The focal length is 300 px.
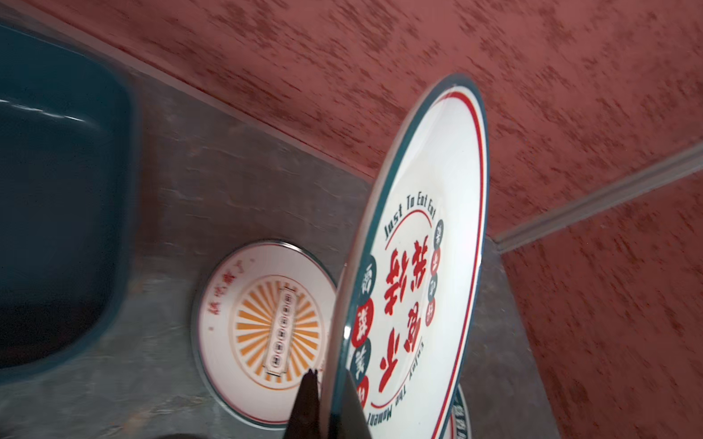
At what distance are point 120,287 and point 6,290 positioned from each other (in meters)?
0.094

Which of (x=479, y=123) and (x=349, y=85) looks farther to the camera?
(x=349, y=85)

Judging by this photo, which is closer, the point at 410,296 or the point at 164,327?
the point at 410,296

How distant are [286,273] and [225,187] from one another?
127mm

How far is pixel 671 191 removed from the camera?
2.123 feet

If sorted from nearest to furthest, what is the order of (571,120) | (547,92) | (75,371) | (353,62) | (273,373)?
(75,371), (273,373), (353,62), (547,92), (571,120)

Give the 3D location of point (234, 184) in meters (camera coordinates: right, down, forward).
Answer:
(-0.152, -0.042, 0.375)

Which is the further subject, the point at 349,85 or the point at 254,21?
the point at 349,85

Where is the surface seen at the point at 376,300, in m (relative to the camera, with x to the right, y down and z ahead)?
(0.010, 0.032, 0.129)

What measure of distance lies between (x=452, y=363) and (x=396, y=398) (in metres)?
0.074

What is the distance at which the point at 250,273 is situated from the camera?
32.8 centimetres

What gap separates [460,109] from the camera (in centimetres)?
15.2

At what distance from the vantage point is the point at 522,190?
0.692 m

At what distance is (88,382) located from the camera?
0.695 ft

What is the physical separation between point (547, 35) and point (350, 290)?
0.476m

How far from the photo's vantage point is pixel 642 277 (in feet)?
2.112

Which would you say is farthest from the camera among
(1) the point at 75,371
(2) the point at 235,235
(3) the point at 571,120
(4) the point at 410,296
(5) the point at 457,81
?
(3) the point at 571,120

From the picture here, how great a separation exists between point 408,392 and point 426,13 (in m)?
0.381

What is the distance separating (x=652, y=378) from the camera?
1.953ft

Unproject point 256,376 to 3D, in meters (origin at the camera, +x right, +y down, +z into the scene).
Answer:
(-0.093, 0.144, 0.289)

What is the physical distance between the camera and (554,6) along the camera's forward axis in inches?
14.83

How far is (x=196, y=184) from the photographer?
339mm

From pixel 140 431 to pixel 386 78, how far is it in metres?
0.456
